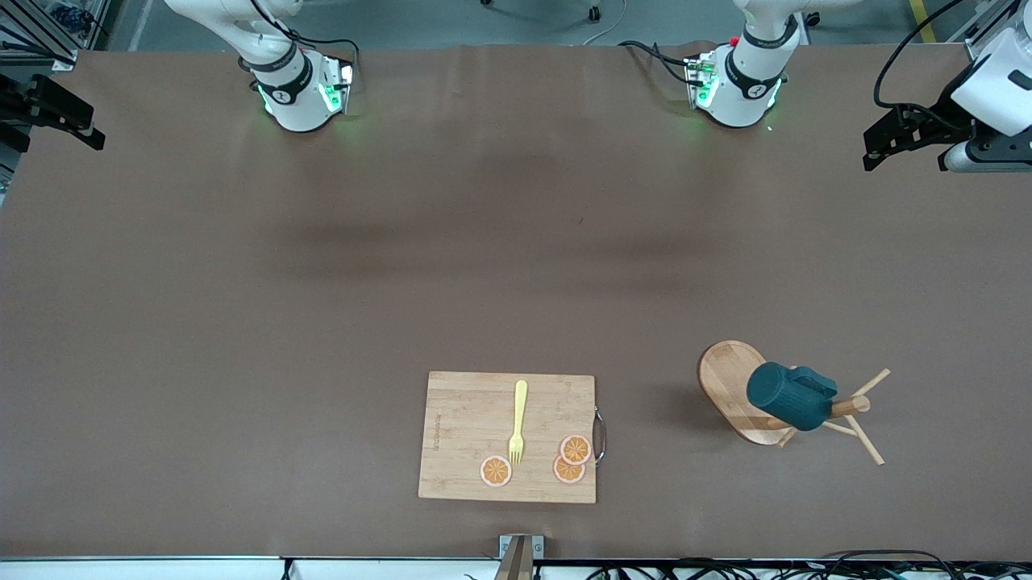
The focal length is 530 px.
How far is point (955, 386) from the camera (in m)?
1.045
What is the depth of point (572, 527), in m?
0.971
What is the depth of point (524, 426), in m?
1.018
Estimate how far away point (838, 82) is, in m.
1.316
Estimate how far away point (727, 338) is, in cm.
108.9
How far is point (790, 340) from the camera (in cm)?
108.7
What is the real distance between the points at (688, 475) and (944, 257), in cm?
75.1
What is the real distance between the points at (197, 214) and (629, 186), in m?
0.991
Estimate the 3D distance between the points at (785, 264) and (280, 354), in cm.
108.9
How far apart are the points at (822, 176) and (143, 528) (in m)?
1.581
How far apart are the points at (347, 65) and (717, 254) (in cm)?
102.3
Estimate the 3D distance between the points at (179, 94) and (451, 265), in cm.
84.7
